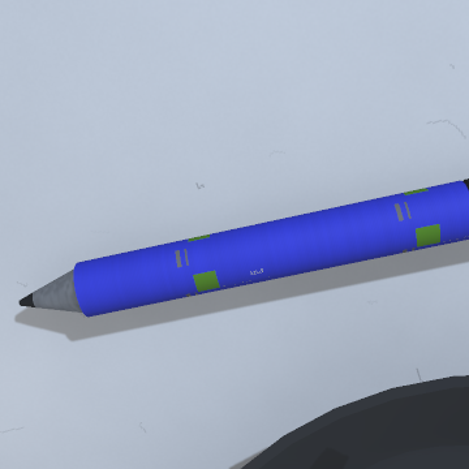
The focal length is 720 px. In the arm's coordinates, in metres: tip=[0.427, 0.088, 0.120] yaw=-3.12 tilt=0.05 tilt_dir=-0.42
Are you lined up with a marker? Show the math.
Marker: at (291, 245)
Where the gripper would land: (241, 272)
Gap right in the picture ≈ 0.011 m
Gap up in the picture ≈ 0.007 m
Picture right, in the arm's axes = (cos(yaw), sin(yaw)) = (cos(-3.12), sin(-3.12)) = (-1.000, -0.022)
Picture up, in the arm's axes = (-sin(yaw), cos(yaw)) = (0.022, -1.000)
Move = gap right · picture right + gap up · picture up = 0.011 · (-1.000, -0.022) + 0.007 · (0.022, -1.000) = (-0.011, -0.007) m
Goal = tip + move = (0.427, 0.088) + (-0.011, -0.007) = (0.416, 0.081) m
Distance to move = √((-0.011)² + (-0.007)²) = 0.013 m
Lined up (within 0.02 m)? 0.013 < 0.02, so yes
